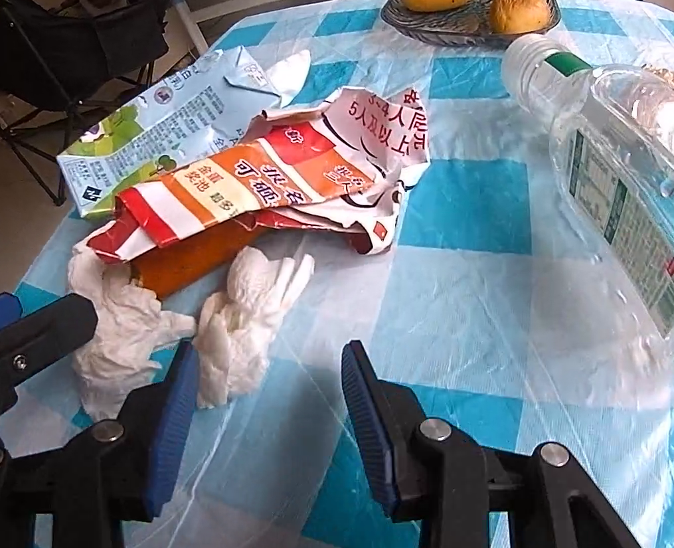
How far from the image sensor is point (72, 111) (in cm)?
75.7

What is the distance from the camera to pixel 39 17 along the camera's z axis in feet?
1.890

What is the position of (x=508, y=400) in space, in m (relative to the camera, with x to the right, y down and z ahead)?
(0.054, 0.039, 0.115)

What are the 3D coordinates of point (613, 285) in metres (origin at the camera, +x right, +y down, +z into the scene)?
(0.104, 0.005, 0.126)

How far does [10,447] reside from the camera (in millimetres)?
133

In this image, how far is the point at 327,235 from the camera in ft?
0.567

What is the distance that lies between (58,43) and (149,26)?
0.837 feet

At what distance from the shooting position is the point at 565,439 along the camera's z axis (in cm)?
10.2

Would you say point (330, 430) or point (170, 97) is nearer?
point (330, 430)

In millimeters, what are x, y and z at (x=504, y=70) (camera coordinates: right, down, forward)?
(87, -97, 173)

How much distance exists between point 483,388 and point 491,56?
0.732ft

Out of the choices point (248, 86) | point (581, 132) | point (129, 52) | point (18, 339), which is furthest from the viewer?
point (129, 52)

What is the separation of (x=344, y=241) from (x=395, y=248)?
0.022 metres

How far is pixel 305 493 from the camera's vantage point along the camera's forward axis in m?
0.111

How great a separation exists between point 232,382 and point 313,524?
0.174 feet

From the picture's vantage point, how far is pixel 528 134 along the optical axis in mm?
184

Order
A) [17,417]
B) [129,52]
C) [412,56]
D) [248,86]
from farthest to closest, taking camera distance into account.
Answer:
[129,52]
[412,56]
[248,86]
[17,417]

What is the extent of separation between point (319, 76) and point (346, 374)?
22.7cm

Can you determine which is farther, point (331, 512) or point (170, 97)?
point (170, 97)

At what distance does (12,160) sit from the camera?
67.23 inches

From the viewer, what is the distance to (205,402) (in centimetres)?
13.0

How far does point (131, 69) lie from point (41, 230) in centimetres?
67.3

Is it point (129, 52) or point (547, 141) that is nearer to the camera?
point (547, 141)
